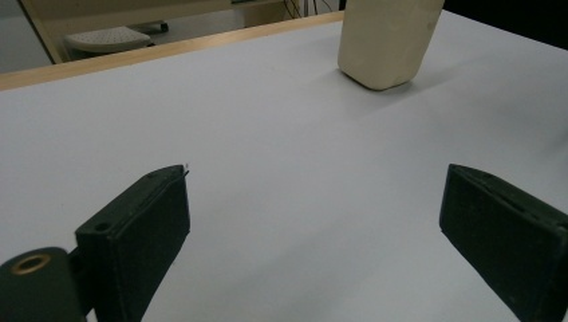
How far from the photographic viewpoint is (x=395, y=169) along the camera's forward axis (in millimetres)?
250

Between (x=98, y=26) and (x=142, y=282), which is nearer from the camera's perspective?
(x=142, y=282)

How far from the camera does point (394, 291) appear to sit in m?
0.174

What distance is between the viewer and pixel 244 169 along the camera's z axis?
0.798 feet

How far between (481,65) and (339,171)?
1.057ft

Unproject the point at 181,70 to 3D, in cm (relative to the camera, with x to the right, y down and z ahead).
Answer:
(-13.0, -11.4, 36.5)

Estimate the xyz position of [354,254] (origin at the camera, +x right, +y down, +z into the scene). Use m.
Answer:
(0.046, 0.061, 0.191)

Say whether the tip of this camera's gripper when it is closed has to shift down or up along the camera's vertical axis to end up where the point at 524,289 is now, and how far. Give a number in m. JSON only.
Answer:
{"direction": "down", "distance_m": 0.022}

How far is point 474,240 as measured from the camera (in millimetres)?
82

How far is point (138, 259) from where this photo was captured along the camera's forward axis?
0.220ft

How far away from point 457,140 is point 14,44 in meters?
1.465

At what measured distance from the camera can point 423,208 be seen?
221 millimetres

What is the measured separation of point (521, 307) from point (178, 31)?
7.576 ft

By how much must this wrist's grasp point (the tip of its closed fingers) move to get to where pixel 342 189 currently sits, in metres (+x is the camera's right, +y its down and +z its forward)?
(0.036, 0.015, 0.118)

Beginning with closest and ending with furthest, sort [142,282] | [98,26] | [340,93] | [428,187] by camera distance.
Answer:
[142,282] → [428,187] → [340,93] → [98,26]

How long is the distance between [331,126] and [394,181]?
85 mm

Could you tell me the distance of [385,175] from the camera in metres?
0.245

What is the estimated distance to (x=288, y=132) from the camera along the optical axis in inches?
11.12

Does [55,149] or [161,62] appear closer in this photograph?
[55,149]

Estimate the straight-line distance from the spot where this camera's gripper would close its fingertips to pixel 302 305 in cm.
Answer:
9.2

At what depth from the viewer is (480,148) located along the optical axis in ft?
0.904

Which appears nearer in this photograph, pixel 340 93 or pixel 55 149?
pixel 55 149

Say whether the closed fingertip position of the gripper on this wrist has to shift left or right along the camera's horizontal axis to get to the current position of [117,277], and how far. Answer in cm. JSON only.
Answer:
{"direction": "left", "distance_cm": 4.5}

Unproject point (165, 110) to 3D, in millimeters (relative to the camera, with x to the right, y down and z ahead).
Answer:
(-123, -52, 300)

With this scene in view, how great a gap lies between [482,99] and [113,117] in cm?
41.0

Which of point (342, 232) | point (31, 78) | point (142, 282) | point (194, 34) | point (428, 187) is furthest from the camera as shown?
point (194, 34)

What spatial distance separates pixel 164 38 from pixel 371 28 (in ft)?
6.513
